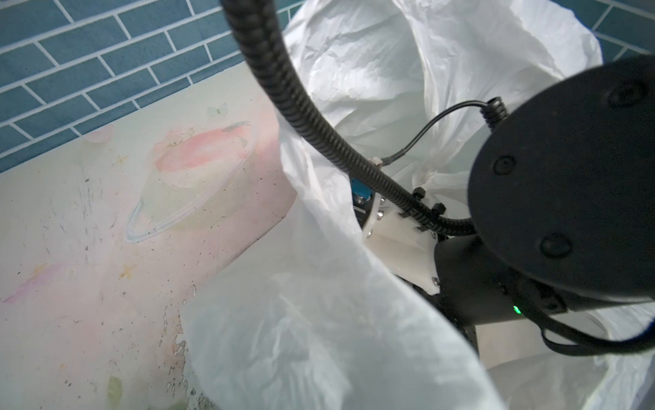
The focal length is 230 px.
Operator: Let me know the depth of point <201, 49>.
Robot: 50.5 cm
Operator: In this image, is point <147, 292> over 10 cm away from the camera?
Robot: Yes
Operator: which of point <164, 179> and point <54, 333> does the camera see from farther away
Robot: Point <164, 179>
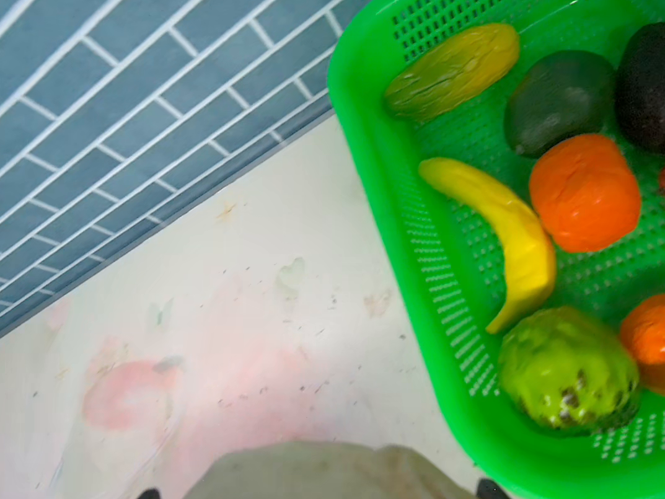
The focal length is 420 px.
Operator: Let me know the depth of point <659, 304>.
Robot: 26.6 cm
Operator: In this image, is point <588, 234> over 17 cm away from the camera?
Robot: Yes
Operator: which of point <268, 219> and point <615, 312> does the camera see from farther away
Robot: Point <268, 219>
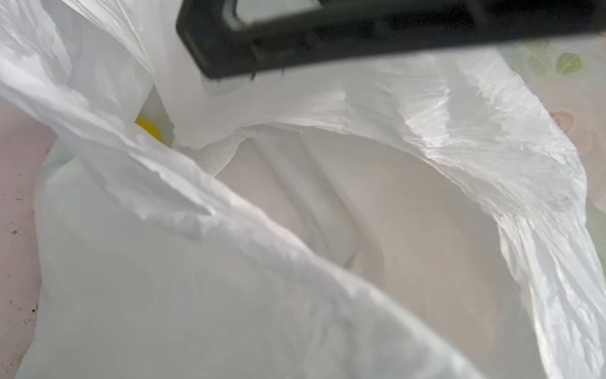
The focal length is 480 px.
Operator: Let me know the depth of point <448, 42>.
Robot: 7.4 cm
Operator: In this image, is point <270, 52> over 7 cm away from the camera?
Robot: Yes
